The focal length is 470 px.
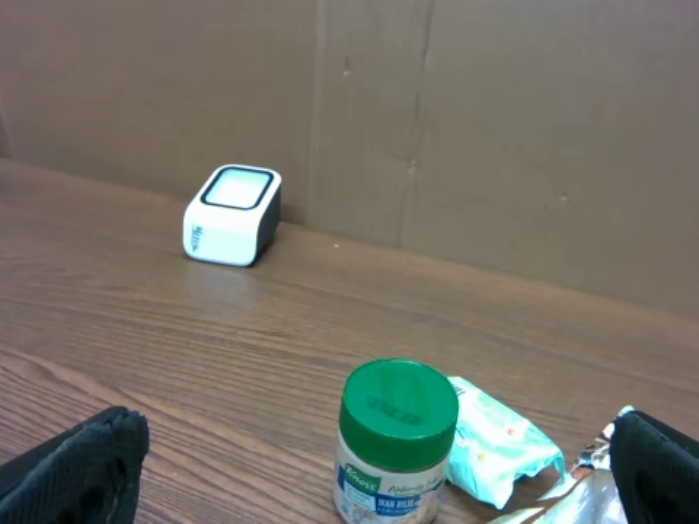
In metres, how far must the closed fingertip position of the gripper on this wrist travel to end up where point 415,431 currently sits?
0.152

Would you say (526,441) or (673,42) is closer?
(526,441)

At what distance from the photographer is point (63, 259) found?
0.550m

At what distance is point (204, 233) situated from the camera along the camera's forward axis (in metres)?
0.559

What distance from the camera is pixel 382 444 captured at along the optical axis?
0.774 ft

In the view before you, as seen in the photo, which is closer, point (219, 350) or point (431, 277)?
point (219, 350)

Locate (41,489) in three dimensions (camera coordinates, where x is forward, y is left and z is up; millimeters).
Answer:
(69, 43, -32)

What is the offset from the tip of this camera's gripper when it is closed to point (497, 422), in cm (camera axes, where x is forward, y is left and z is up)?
(22.3, -9.4, -7.6)

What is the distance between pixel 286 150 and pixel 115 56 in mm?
308

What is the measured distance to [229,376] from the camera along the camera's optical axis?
0.390 m

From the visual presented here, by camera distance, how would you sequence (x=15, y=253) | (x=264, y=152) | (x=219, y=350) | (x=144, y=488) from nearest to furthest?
1. (x=144, y=488)
2. (x=219, y=350)
3. (x=15, y=253)
4. (x=264, y=152)

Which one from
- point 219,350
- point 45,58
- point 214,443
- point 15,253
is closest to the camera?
point 214,443

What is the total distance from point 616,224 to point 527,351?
0.217 m

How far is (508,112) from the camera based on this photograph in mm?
542

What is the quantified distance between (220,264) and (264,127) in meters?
0.222

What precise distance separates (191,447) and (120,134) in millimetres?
627

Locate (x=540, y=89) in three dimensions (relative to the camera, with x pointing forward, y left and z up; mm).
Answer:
(520, -218, 197)

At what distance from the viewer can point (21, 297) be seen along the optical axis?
475 mm

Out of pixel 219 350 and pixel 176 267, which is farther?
pixel 176 267

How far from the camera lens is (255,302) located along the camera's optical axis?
0.497 meters

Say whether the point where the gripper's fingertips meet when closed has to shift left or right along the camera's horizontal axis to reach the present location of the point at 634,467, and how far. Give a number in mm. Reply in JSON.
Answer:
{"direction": "right", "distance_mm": 46}

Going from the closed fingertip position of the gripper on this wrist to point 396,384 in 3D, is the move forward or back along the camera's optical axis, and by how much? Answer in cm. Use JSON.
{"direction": "forward", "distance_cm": 16.7}

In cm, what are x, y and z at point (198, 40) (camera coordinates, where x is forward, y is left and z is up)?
(66.8, 20.7, 30.8)

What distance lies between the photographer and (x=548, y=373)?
42.1cm

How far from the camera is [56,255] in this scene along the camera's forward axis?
560 millimetres

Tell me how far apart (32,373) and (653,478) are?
423 mm

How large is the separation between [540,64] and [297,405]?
1.449ft
